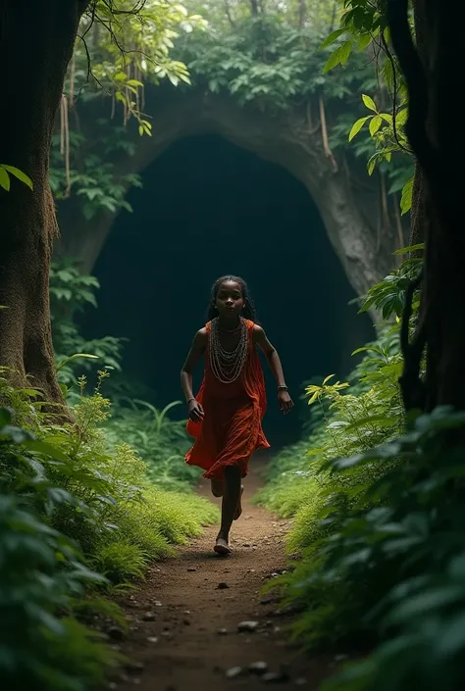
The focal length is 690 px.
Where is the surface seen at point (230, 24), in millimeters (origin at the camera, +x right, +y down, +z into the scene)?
(-48, -6358, 13727)

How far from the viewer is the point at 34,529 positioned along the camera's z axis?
2217mm

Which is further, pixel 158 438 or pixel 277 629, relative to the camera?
pixel 158 438

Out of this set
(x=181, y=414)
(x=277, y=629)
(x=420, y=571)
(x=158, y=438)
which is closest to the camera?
(x=420, y=571)

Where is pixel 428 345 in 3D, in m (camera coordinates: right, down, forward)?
(0.87, 0.00, 3.07)

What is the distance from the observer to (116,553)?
3.94 m

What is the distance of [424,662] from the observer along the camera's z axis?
5.14 ft

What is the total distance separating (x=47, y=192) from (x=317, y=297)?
15.6 meters

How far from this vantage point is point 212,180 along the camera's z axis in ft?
66.1

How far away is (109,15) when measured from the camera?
6.34 meters

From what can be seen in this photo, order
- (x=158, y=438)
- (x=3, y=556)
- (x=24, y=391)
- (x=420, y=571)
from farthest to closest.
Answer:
(x=158, y=438), (x=24, y=391), (x=420, y=571), (x=3, y=556)

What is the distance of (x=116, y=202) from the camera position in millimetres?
12344

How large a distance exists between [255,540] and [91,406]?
82.6 inches

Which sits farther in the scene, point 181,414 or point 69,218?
point 181,414

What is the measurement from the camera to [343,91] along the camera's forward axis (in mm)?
12250

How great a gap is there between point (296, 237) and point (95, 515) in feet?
56.0

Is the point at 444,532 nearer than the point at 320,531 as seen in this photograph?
Yes

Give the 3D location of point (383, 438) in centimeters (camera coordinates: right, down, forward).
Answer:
(95, 59, 436)

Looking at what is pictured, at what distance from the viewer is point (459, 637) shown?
1515 mm

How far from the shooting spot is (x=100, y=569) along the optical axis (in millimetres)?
3744

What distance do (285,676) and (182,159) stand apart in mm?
17799

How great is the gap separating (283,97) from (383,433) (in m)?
9.63

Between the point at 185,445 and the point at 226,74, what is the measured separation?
6852 millimetres
